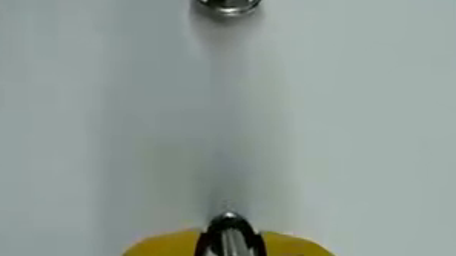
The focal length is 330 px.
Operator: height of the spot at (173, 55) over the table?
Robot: approximately 0.0 in
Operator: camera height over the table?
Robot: approximately 5.7 in
